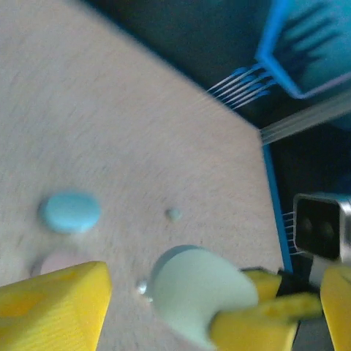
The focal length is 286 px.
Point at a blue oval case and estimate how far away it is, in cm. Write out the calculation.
Pixel: (68, 212)
Edge pixels: (69, 191), (69, 233)
Apparent size = 233 - 191 = 42 px
Real size: about 4.4 cm
Distance = focal length * real size / apparent size = 286 * 4.4 / 42 = 30.0 cm
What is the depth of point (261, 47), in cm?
58.9
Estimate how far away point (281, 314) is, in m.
0.140
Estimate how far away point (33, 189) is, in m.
0.298
